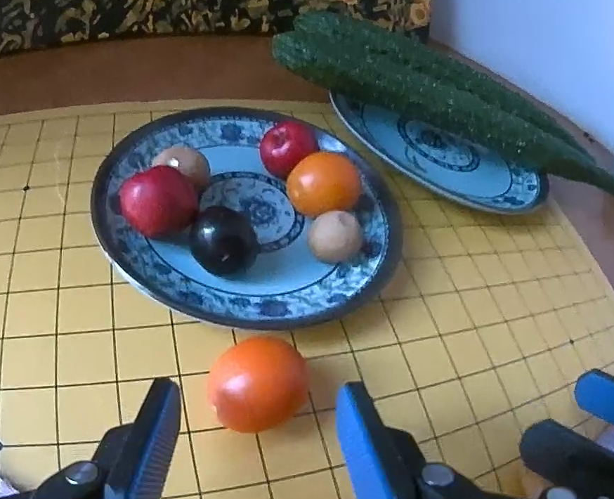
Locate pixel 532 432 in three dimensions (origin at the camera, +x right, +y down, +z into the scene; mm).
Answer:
(77, 59, 121)

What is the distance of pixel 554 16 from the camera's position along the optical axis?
0.42 meters

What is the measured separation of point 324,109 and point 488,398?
0.721ft

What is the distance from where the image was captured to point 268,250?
19.3 centimetres

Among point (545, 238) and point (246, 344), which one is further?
point (545, 238)

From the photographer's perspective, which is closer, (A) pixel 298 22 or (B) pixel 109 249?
(B) pixel 109 249

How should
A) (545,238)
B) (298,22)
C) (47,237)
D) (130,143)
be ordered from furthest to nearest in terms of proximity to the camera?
(298,22) → (545,238) → (130,143) → (47,237)

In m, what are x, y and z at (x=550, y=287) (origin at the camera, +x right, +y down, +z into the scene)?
(0.155, 0.021, 0.240)

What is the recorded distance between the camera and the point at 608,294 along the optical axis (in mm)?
256

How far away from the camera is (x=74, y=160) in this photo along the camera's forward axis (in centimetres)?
20.9

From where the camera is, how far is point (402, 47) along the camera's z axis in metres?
0.29

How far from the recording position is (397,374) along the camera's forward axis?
0.17 m

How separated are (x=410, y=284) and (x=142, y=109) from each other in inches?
7.64

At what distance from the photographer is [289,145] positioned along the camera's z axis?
209mm

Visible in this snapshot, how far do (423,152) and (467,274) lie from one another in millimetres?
100

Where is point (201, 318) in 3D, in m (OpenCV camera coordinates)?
(-0.037, 0.024, 0.148)

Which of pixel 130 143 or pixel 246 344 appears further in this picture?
pixel 130 143

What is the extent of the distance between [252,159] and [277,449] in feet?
0.50

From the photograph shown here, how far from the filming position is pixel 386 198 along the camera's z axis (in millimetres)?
223

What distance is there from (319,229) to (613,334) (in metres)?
0.21

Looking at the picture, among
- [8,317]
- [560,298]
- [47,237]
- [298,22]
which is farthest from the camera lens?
[298,22]

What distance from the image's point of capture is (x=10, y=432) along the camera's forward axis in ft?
0.37

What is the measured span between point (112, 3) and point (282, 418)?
1.189ft
